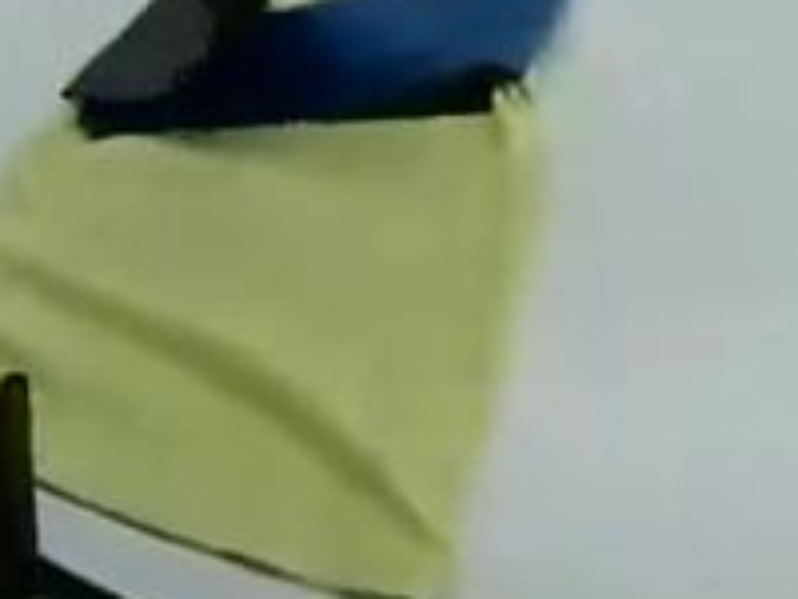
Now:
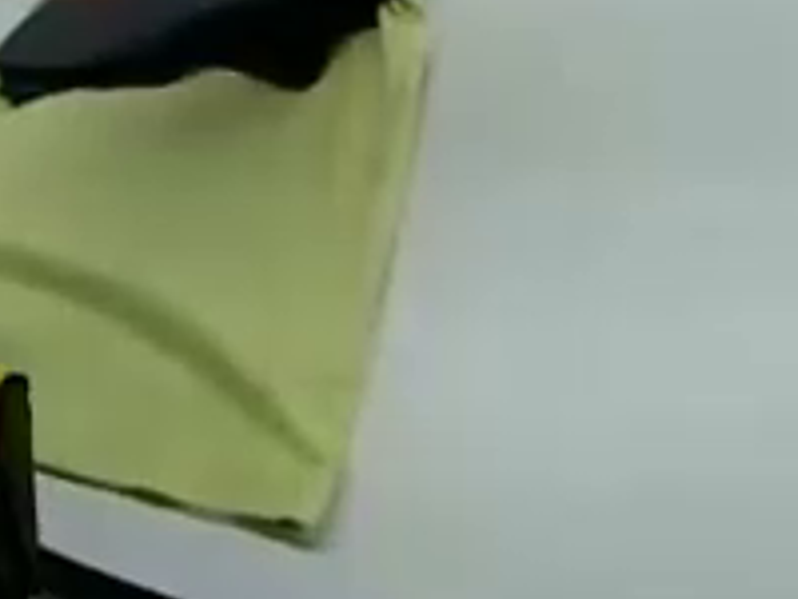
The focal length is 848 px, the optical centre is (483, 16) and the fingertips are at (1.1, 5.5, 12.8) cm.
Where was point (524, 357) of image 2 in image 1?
[641, 454]
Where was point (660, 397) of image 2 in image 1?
[767, 499]
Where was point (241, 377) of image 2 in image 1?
[347, 448]
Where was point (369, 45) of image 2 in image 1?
[484, 129]
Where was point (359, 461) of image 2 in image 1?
[475, 542]
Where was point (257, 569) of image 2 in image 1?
out of view
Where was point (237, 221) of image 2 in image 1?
[344, 293]
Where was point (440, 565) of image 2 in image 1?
out of view
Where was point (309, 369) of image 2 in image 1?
[421, 447]
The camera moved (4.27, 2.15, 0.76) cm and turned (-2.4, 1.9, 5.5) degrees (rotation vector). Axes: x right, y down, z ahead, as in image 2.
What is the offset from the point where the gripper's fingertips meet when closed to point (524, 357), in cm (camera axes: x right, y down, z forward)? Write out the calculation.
Match in image 1: (641, 454)
Lens distortion: too large to triangulate
Depth by eye ≈ 24.1 cm
Right of the camera ≈ 1.2 cm
Down from the camera ≈ 10.3 cm
Offset = (right, down, depth) − fingertips = (1.2, 10.3, 24.1) − (1.1, 5.5, 12.8) = (0.1, 4.8, 11.3) cm
If I closed now, would that point be between the fingertips? no
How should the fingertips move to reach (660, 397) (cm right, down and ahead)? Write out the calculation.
Match in image 1: (767, 499)
Lens distortion: too large to triangulate
Depth by eye ≈ 21.5 cm
Right of the camera ≈ 4.9 cm
Down from the camera ≈ 10.6 cm
Offset = (right, down, depth) − fingertips = (4.9, 10.6, 21.5) − (1.1, 5.5, 12.8) = (3.8, 5.1, 8.7) cm
If I closed now, would that point be between the fingertips? no
